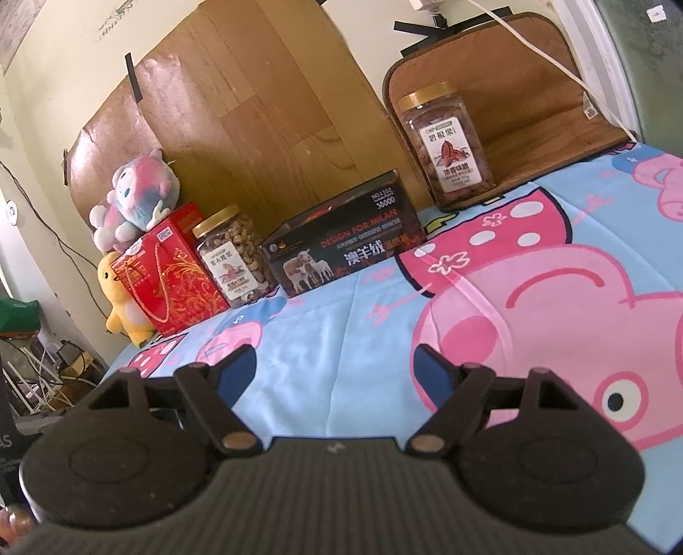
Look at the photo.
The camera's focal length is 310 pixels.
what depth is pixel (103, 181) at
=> 58.7 cm
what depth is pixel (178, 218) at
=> 49.0 cm
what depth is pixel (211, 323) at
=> 50.4 cm
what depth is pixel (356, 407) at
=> 19.9 cm
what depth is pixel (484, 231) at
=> 30.4 cm
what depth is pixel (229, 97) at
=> 48.5 cm
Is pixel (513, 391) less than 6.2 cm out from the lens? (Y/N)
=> N
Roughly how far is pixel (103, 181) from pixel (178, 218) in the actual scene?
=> 32.3 cm
